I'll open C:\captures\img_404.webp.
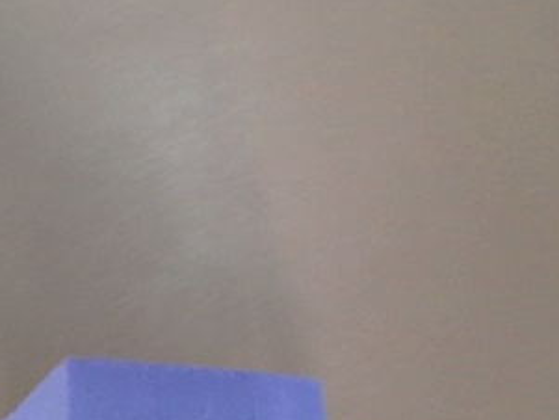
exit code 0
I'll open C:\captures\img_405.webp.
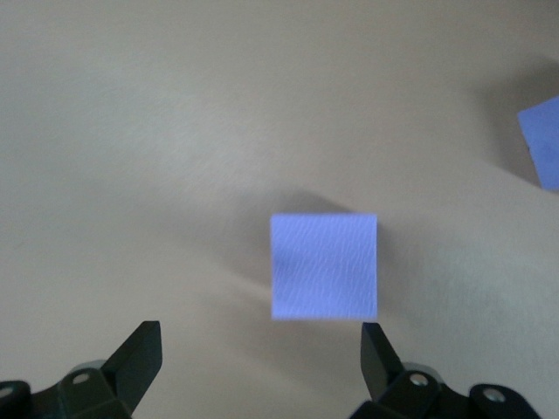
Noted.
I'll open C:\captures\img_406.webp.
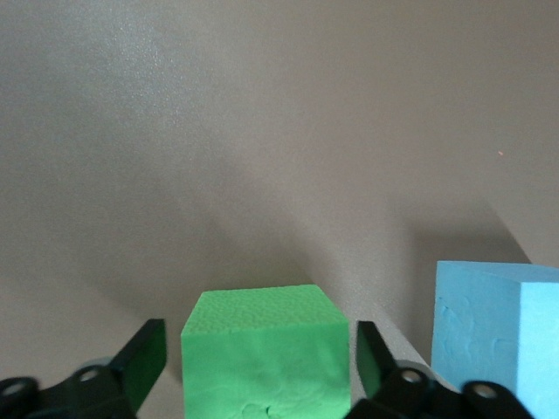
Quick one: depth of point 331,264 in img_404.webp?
25.7 centimeters.

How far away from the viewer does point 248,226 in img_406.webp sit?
17.8 centimeters.

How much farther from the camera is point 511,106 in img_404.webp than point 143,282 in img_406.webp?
11.5 centimeters.

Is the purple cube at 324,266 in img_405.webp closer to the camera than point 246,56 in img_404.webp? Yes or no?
Yes.

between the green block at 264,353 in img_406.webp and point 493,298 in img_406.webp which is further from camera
Point 493,298 in img_406.webp.

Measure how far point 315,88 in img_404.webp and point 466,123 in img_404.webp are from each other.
5.9 centimeters.

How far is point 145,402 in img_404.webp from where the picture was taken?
13.7 centimeters.

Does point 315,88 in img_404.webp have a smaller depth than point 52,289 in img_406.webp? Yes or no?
No.

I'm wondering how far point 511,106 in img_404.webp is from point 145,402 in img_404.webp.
20.3 centimeters.

